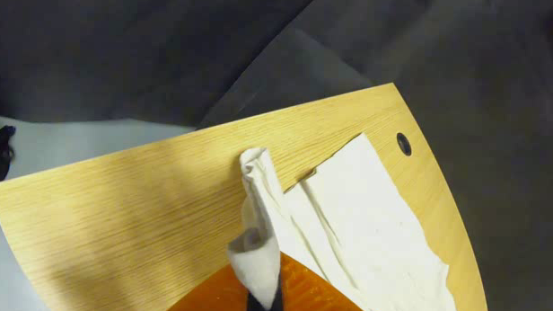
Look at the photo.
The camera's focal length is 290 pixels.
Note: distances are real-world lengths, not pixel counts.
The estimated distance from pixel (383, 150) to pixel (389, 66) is thirty-one centimetres.
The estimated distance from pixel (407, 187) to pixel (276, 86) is forty-three centimetres.
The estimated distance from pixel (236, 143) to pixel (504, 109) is sixty-one centimetres.
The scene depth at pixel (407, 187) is fifty-three centimetres.
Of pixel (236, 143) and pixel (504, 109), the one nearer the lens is pixel (236, 143).
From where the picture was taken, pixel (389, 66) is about sixty-nine centimetres away.
